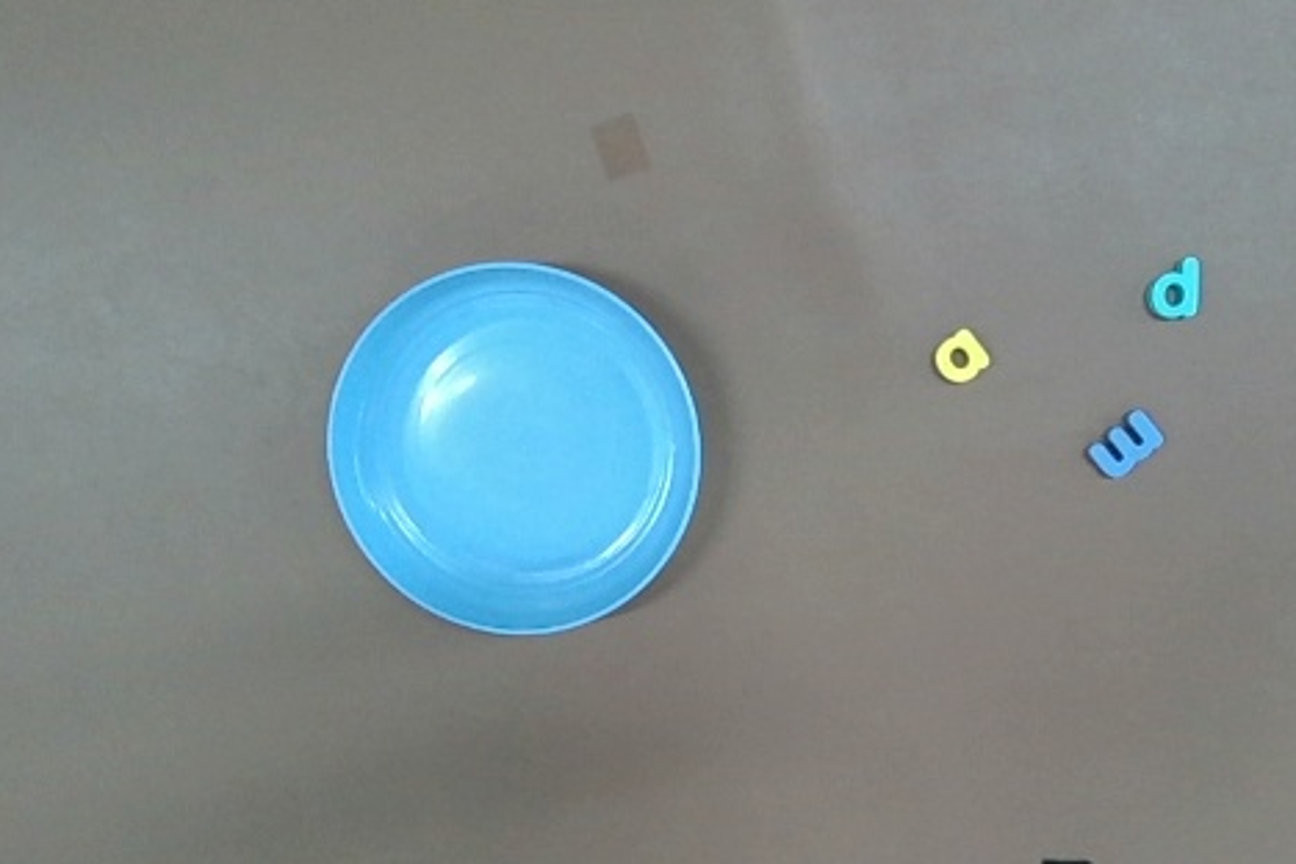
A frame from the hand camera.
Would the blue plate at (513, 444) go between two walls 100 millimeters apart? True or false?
false
